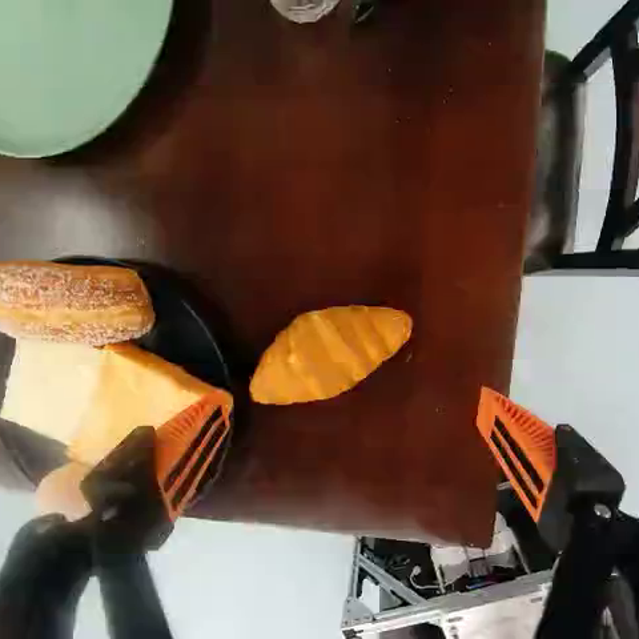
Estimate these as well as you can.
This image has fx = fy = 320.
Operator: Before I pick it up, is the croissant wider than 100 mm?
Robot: No.
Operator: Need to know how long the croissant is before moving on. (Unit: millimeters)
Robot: 114
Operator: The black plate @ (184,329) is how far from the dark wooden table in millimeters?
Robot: 243
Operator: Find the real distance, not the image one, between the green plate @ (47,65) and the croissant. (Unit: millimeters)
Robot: 344
